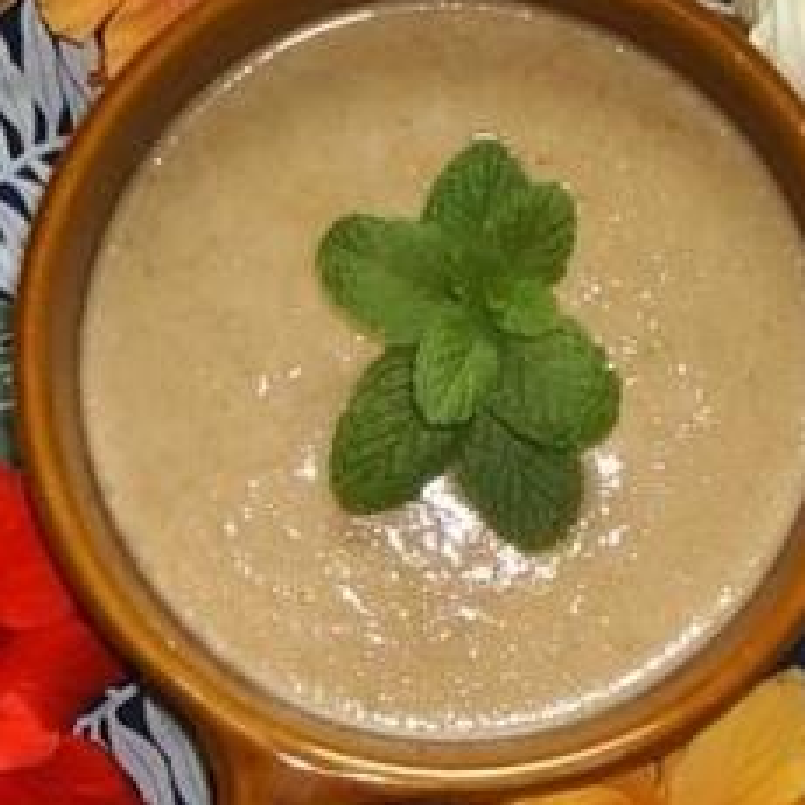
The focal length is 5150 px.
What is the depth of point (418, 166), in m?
0.952
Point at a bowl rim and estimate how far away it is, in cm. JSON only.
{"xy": [309, 5], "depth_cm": 94.5}
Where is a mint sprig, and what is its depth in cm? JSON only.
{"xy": [470, 351], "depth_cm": 92.0}
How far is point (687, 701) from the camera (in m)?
0.911
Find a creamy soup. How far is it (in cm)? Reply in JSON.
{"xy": [295, 358], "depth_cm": 94.6}
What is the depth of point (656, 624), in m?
0.946
